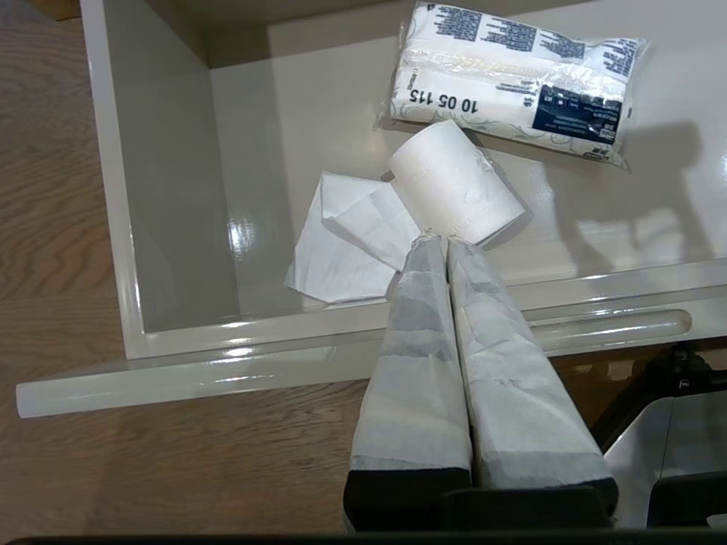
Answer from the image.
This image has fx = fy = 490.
Pick the nearer of point (107, 179) and point (81, 184).

Point (107, 179) is nearer the lens.

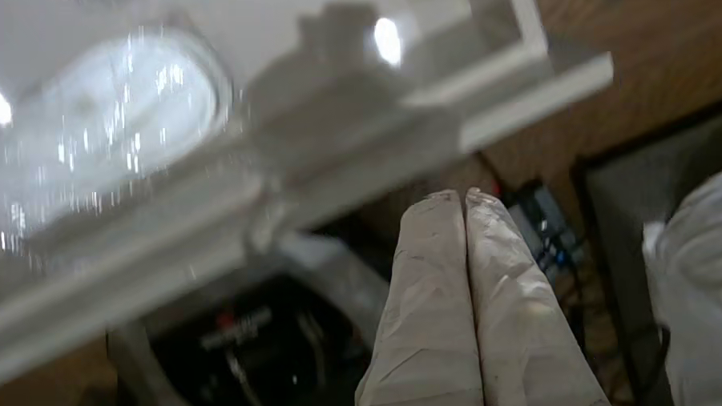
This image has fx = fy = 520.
Pick the nearer of point (181, 81) and point (244, 318).

Point (181, 81) is nearer the lens.

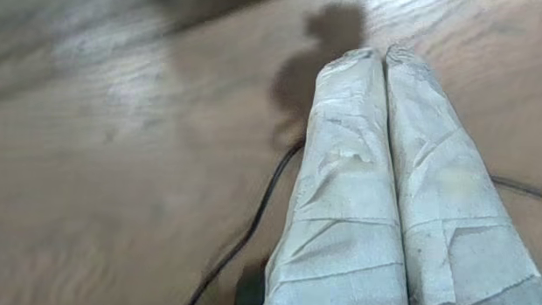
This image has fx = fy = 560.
Pick the nearer of point (154, 191) and point (431, 38).

Point (431, 38) is nearer the lens.

